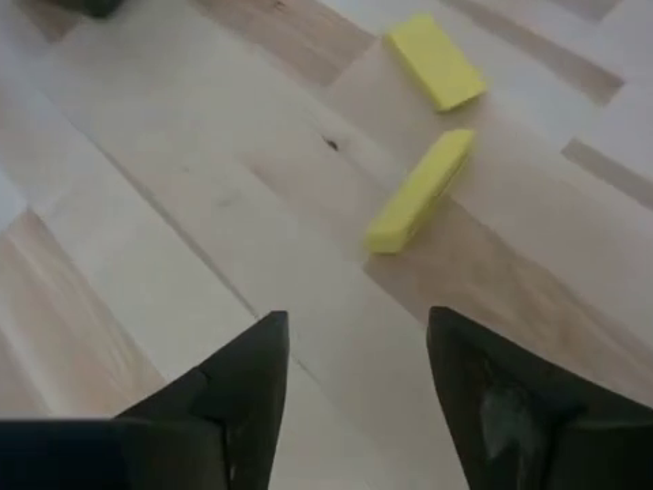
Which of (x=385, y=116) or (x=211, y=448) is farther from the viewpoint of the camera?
(x=385, y=116)

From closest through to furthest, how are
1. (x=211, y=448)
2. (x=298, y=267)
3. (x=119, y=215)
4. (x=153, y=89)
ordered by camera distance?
1. (x=211, y=448)
2. (x=298, y=267)
3. (x=119, y=215)
4. (x=153, y=89)

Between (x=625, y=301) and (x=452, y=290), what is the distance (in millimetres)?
61

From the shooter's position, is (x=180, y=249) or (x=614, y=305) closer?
(x=614, y=305)

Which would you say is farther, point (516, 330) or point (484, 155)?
point (484, 155)

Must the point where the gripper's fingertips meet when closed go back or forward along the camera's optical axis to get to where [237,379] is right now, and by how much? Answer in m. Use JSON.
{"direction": "back", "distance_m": 0.041}

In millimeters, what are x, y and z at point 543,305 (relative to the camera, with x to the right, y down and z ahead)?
(81, 23, 164)

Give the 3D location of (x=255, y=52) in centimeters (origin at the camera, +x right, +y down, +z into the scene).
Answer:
(-3.7, -9.9, 22.6)

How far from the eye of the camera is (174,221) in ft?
0.663

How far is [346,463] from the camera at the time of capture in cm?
15.8

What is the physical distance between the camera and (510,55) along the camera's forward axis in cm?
20.0

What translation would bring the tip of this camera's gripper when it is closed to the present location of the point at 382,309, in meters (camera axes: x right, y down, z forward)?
(0.013, 0.005, 0.064)

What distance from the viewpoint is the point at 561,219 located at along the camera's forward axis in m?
0.173

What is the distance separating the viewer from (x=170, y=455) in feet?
0.135

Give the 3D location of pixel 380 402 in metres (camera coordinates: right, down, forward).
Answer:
(0.020, 0.058, 0.162)

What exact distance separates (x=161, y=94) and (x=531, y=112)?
179 millimetres

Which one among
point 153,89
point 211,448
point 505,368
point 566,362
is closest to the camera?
point 211,448

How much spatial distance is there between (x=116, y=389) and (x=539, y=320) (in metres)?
0.170

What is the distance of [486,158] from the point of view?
18.6cm

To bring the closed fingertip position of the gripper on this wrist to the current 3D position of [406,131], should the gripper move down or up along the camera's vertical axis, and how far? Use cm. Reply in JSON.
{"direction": "up", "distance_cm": 7.1}

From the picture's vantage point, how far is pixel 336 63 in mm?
215

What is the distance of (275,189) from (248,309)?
5.5 cm

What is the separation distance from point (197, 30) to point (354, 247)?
0.153 m

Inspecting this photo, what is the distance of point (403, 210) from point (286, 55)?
0.353 ft

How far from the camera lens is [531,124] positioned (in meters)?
0.188

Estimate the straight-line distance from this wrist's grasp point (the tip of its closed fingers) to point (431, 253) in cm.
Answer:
7.7

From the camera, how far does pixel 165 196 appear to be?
0.680ft
